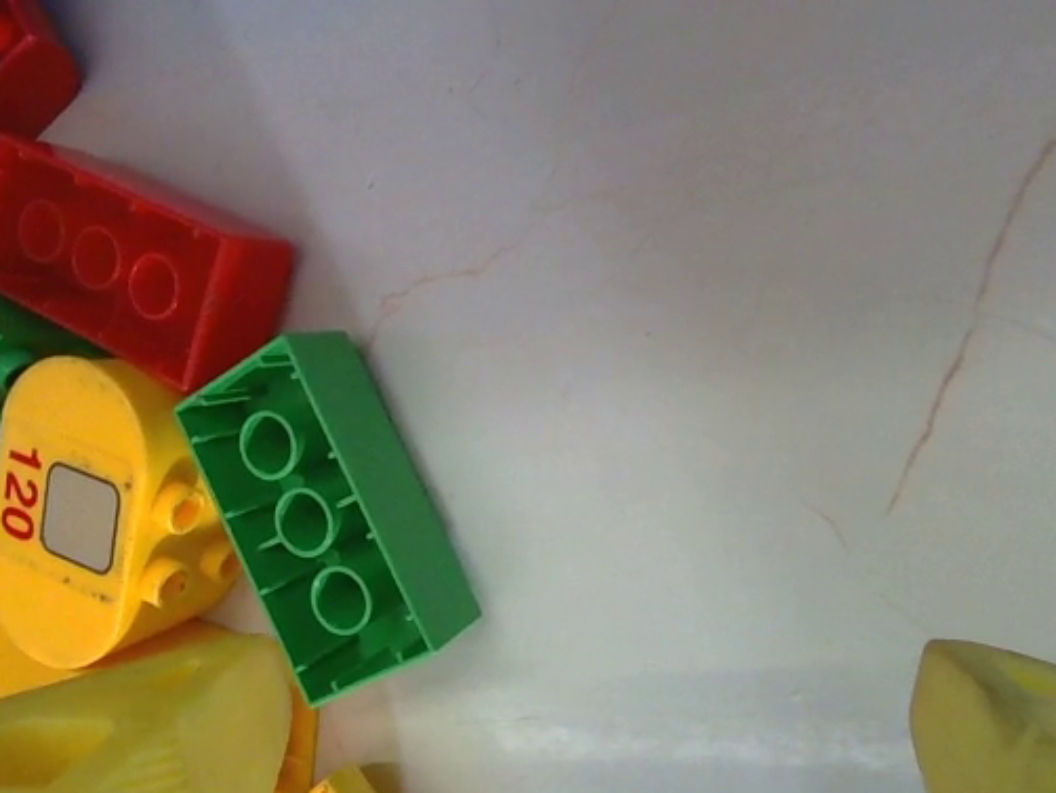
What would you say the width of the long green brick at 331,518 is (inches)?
1.4 in
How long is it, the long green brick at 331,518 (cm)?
6.3 cm
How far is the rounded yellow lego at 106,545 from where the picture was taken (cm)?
15.6 cm
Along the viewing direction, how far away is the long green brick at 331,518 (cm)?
15.0 cm
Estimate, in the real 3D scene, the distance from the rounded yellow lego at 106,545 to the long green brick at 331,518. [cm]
4.6 cm
